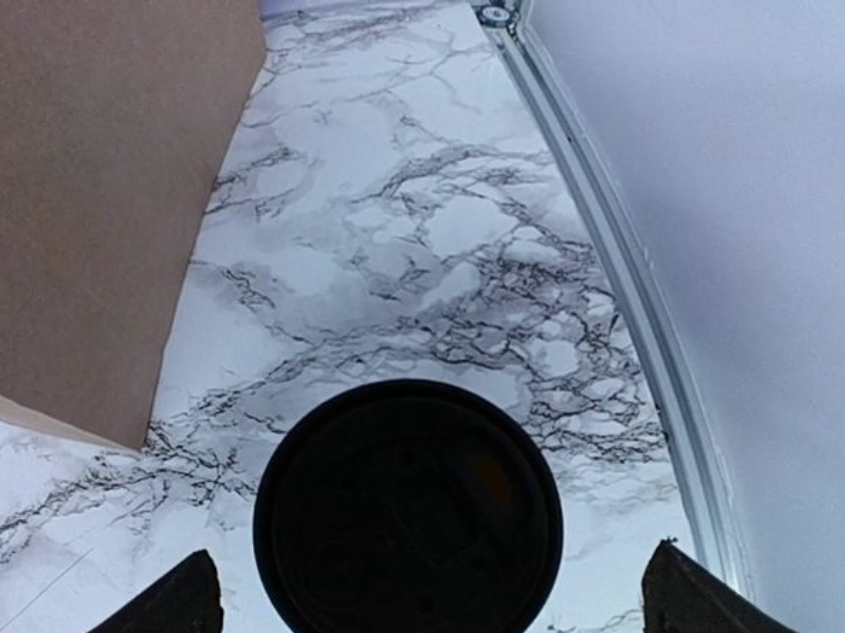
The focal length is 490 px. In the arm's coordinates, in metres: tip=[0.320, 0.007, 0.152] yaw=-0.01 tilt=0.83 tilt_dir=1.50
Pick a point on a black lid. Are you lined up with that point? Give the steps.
Black lid: pixel (408, 515)
Going straight down, the gripper lands at: (426, 575)
Offset right in the picture ≈ -0.004 m
Offset up in the picture ≈ 0.016 m
Picture right, in the arm's axes = (cos(yaw), sin(yaw)) = (cos(-0.01), sin(-0.01)) = (1.000, -0.010)
Picture up, in the arm's axes = (-sin(yaw), cos(yaw)) = (0.010, 1.000)
Move = offset right × picture right + offset up × picture up = -0.004 × (1.000, -0.010) + 0.016 × (0.010, 1.000) = (-0.004, 0.016) m
Target = tip + move = (0.320, 0.007) + (-0.004, 0.016) = (0.316, 0.023) m
Length of the move = √((-0.004)² + 0.016²) = 0.016 m
Lined up (within 0.02 m)? 0.016 < 0.02, so yes
